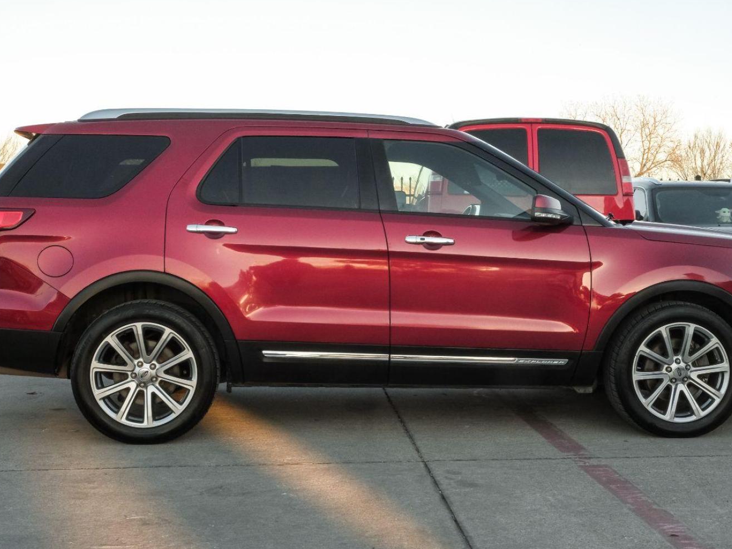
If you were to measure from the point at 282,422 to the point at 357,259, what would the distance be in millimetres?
1316

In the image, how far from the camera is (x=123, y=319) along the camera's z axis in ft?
18.2

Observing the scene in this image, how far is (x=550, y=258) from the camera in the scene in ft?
18.8

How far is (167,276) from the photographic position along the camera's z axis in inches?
220

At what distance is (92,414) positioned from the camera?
5574 mm

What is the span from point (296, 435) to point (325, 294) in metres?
0.91

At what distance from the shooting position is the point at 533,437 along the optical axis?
5878 mm

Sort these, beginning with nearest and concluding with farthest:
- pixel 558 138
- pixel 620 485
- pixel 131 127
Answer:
pixel 620 485
pixel 131 127
pixel 558 138

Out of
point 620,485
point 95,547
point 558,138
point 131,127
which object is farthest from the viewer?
point 558,138

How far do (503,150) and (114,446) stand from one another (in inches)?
211

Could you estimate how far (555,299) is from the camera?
5.74 m

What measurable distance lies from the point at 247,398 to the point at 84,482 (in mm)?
2281

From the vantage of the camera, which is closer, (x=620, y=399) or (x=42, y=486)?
(x=42, y=486)

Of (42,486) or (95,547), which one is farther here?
(42,486)

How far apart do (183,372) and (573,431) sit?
7.65 feet

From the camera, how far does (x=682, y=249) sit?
19.2ft

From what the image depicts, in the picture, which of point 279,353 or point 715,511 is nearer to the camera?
point 715,511

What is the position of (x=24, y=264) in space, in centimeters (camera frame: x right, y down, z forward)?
(-189, -6, 560)

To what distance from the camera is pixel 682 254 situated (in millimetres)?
5846

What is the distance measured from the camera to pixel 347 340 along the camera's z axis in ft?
18.5

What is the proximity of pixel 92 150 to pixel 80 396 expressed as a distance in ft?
4.55

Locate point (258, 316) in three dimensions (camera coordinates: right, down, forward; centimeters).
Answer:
(-60, 24, 561)

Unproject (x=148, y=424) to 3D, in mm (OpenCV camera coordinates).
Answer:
(-1210, 836, 5637)
